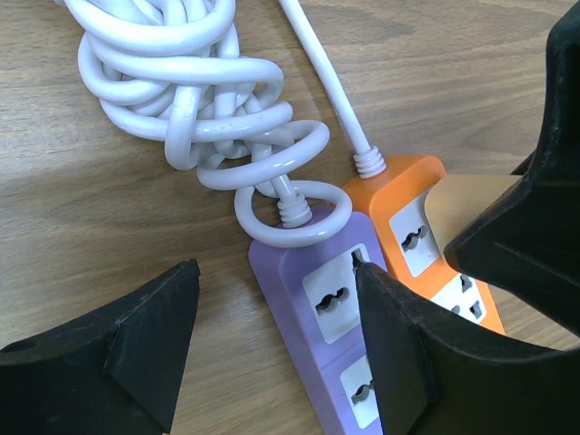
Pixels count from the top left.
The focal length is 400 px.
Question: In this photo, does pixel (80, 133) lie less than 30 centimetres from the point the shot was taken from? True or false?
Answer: True.

